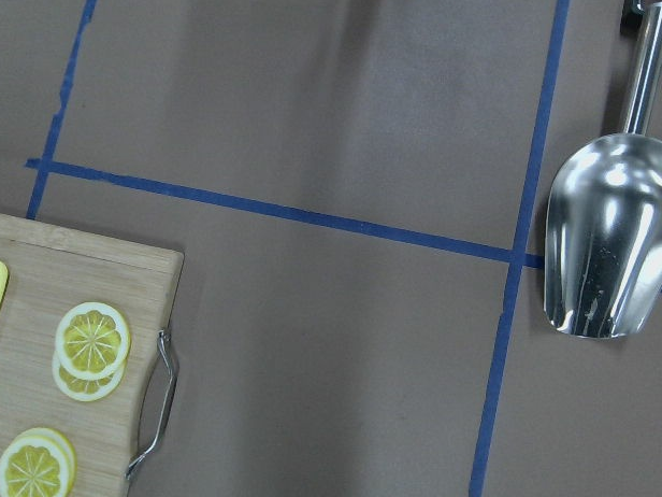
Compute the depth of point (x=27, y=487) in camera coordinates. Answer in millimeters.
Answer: I'd say 379 mm.
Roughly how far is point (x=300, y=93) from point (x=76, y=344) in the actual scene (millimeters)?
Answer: Around 267 mm.
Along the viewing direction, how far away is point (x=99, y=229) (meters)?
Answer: It's about 0.42 m away.
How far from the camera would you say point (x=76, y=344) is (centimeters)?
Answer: It's roughly 39 cm from the lens.
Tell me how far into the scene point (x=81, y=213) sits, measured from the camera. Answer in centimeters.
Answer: That's 42 cm.
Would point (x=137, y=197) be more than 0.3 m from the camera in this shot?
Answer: yes
